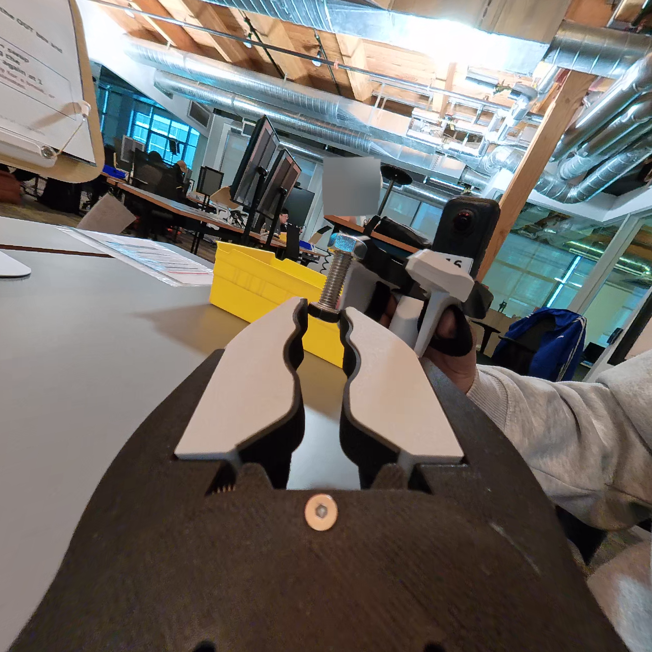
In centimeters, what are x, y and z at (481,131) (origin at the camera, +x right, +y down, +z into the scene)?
(200.8, -250.7, 352.7)

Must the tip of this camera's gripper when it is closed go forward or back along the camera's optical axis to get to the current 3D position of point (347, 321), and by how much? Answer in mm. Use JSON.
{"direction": "back", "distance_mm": 29}

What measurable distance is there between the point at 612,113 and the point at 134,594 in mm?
3134

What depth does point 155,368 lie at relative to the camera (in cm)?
25.7

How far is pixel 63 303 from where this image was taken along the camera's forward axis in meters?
0.298

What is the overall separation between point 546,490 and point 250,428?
364 millimetres

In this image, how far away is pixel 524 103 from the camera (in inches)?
90.37

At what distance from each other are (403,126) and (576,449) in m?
5.107

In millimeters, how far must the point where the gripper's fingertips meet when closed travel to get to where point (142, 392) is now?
180

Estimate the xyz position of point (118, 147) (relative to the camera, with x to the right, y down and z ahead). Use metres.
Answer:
(-2.863, -2.461, 3.766)

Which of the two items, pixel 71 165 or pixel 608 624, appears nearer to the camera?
pixel 608 624

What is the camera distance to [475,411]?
0.074 metres

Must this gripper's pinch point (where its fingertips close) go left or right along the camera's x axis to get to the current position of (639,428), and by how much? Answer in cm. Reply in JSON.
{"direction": "right", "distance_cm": 31.7}

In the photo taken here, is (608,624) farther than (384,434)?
No

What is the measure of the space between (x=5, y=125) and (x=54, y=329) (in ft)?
0.640

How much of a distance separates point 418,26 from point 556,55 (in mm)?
980

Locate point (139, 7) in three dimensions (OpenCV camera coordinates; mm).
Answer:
(-2956, -5040, 4326)

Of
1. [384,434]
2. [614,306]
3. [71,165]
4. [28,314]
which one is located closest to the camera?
[384,434]

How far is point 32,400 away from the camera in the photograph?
0.590ft

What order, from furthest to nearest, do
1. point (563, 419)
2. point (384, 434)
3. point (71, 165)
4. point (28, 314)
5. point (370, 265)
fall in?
point (71, 165) > point (563, 419) > point (28, 314) > point (370, 265) > point (384, 434)

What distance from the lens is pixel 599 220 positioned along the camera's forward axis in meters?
3.347

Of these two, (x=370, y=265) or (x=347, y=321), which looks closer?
(x=347, y=321)

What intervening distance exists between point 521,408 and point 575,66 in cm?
289.7

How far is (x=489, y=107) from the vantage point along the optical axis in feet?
10.513

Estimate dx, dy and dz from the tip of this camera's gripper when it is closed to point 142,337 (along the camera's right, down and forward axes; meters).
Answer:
(-0.198, 0.021, 0.153)

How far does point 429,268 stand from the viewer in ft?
0.441

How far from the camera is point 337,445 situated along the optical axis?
0.256 metres
